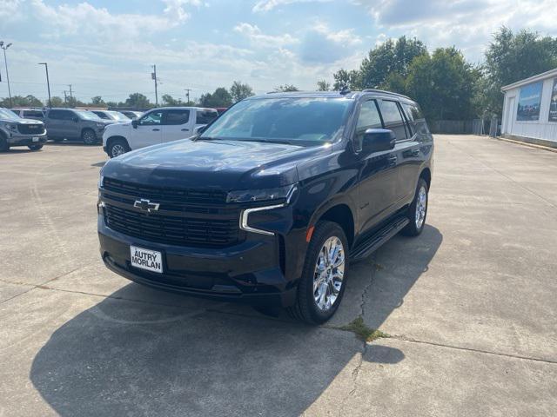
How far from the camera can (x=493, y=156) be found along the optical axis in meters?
19.4

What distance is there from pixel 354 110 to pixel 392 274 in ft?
5.98

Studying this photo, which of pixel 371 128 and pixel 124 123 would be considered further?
pixel 124 123

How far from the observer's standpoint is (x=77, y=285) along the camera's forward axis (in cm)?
459

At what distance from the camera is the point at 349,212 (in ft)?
13.3

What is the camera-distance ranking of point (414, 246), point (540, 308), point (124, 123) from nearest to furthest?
point (540, 308)
point (414, 246)
point (124, 123)

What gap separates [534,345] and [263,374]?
6.91ft

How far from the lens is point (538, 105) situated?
25562mm

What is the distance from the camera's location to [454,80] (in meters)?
52.9

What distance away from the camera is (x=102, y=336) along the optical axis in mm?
3561

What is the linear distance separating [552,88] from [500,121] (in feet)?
60.1

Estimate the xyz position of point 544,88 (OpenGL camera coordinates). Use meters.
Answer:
(14.36, 6.51, -24.70)

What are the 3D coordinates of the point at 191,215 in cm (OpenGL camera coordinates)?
(-61, -5, -320)

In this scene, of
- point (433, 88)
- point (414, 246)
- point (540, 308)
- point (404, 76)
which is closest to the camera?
point (540, 308)

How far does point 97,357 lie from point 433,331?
2584mm

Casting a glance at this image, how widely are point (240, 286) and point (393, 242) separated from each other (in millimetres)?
3527

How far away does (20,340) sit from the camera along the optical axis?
3.51 metres

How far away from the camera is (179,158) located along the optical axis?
3.60m

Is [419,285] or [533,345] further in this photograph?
[419,285]

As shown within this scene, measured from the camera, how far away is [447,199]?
942cm

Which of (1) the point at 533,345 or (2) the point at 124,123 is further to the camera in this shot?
(2) the point at 124,123

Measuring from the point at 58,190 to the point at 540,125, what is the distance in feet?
81.4

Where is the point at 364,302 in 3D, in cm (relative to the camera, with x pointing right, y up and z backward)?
(80, -88, -424)
